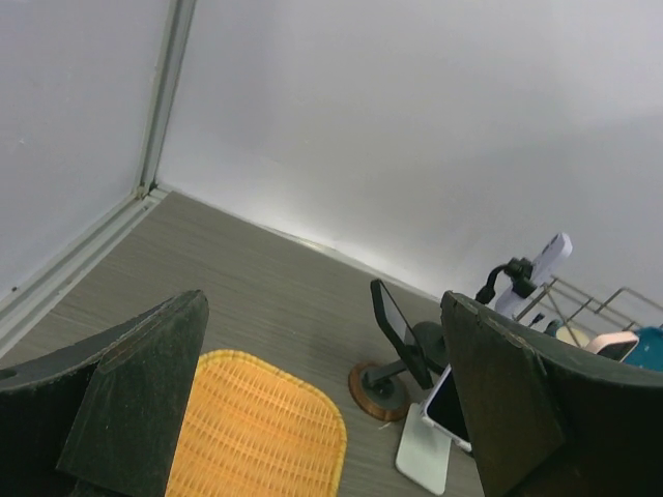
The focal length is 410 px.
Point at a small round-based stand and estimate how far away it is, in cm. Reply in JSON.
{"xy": [378, 392], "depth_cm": 54.6}
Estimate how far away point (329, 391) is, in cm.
52.6
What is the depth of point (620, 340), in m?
0.419
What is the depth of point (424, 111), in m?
0.665
